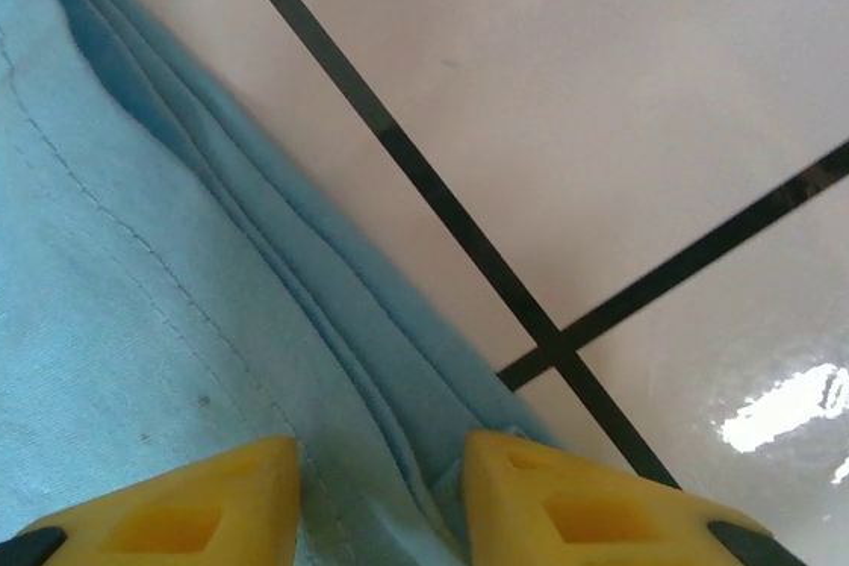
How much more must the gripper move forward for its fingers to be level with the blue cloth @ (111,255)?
About 0.020m along the axis.

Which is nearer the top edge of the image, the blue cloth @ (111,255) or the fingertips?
The blue cloth @ (111,255) is nearer the top of the image than the fingertips.

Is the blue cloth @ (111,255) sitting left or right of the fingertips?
The answer is left.

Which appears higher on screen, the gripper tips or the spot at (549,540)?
In the picture, the gripper tips appear higher than the spot at (549,540).

